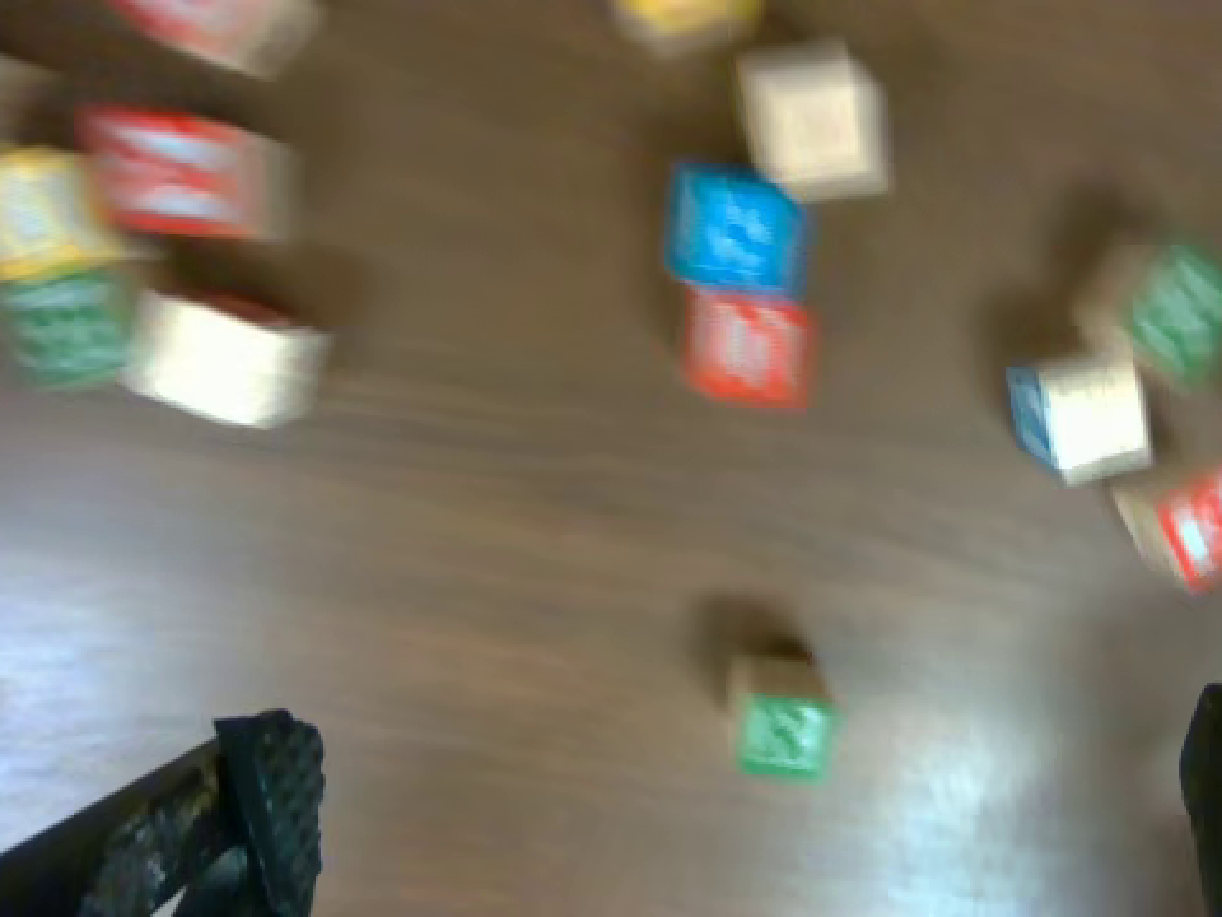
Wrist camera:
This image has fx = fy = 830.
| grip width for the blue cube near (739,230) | 4cm |
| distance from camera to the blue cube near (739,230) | 24cm |
